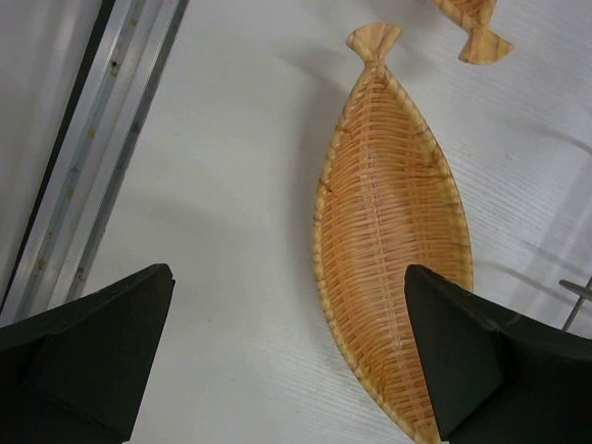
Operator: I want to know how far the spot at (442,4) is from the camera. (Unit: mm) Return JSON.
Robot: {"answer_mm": 228}
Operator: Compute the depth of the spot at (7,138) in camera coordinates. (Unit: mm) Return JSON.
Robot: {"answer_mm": 294}
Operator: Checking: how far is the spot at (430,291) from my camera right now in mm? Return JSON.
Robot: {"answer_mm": 121}
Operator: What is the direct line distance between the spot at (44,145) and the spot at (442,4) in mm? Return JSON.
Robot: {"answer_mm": 293}
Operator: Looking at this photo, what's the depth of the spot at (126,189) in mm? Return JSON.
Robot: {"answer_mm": 270}
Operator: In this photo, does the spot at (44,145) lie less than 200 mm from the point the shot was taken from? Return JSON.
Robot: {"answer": false}
